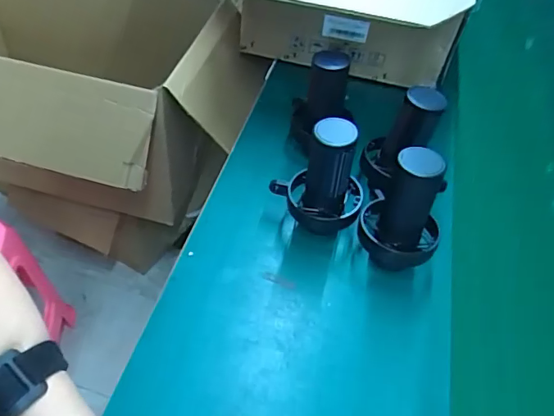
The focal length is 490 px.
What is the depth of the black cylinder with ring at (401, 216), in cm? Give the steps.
Endpoints: (408, 147), (393, 271)
Real size ≈ 15.6 cm
Size in the image = √((408 − 393)² + (271 − 147)²) = 125 px
Distance = focal length × real size ÷ size in the image = 490 × 15.6 ÷ 125 = 61.2 cm
